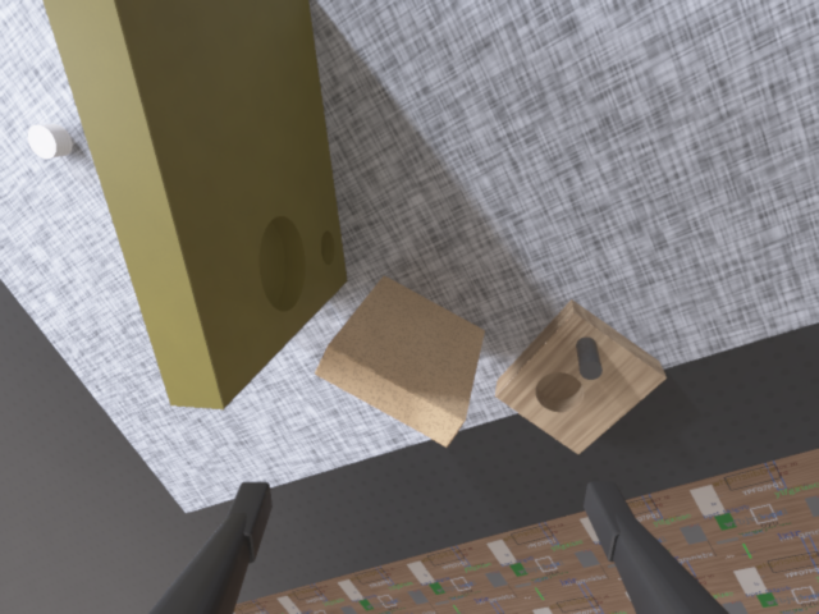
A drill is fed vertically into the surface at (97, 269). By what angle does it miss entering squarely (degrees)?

0

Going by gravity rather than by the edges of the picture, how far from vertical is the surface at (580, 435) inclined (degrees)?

90

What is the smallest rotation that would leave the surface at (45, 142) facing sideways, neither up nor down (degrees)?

90

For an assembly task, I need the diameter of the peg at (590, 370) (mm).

13

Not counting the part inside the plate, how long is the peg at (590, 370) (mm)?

31

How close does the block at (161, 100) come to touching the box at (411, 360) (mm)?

22

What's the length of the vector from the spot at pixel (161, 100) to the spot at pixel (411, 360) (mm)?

171

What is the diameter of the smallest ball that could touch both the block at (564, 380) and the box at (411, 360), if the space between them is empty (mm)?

28

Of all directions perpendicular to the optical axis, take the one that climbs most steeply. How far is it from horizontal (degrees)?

27

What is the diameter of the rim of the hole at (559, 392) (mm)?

31

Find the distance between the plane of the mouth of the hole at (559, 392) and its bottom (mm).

16

